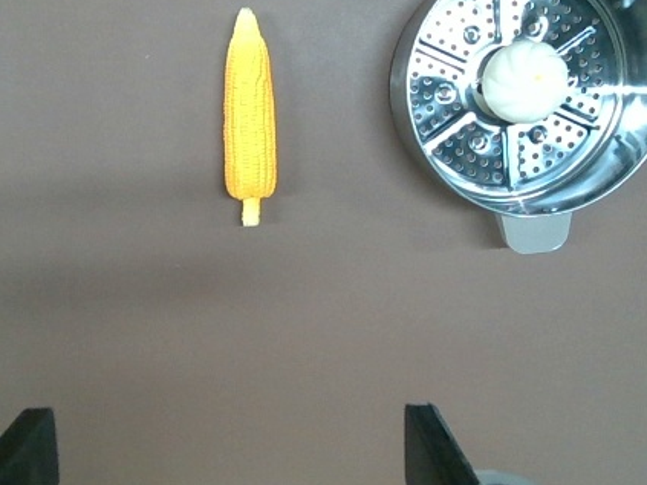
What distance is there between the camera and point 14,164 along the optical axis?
57.7cm

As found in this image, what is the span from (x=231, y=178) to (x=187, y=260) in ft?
0.36

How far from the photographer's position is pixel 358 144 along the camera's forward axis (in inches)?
23.73

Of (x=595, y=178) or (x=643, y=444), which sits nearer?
(x=595, y=178)

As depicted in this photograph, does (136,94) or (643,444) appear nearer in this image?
(136,94)

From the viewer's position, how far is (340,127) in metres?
0.60

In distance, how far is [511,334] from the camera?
2.191ft

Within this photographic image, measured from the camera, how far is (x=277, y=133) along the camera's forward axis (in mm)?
593

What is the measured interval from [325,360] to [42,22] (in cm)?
45.6

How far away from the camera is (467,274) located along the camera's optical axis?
2.122 ft

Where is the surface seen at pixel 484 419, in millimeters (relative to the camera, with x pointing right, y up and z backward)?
(177, -196, -691)

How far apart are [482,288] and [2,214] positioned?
0.51 metres

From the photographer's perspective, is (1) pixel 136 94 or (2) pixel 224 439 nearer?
(1) pixel 136 94

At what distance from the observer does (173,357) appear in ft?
2.11

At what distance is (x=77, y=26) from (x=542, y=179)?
49.5cm

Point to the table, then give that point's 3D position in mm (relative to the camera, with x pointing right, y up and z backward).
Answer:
(231,450), at (-105, -233, -676)

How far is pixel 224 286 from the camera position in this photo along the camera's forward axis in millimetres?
628

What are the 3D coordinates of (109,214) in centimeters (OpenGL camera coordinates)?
(-22.3, 2.9, -59.9)
